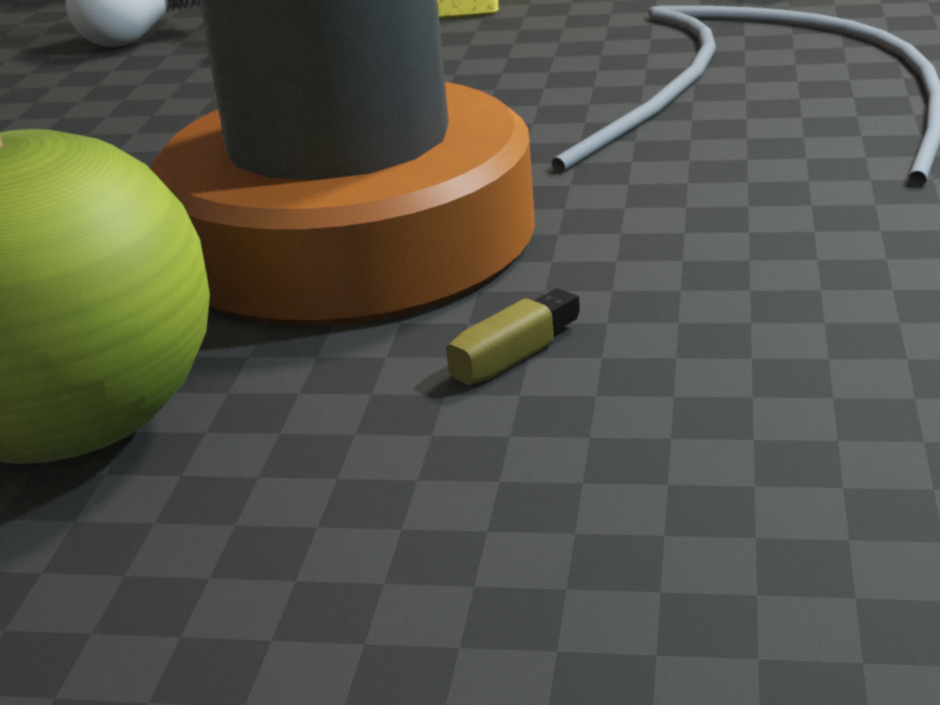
Between the spot at x=76, y=224 and the spot at x=352, y=55, the one lying at greater depth is the spot at x=352, y=55.
In camera coordinates, the plug located at x=510, y=336 has a depth of 37.1 cm.
The spot at x=377, y=299 is at a depth of 39.9 cm.
From the spot at x=377, y=299 to the plug located at x=510, y=336 it is 4.6 cm.
Measured point to point, the spot at x=83, y=150 and the spot at x=563, y=381 are 12.7 cm apart.
Along the camera's viewing axis, the spot at x=83, y=150 is 33.4 cm out.
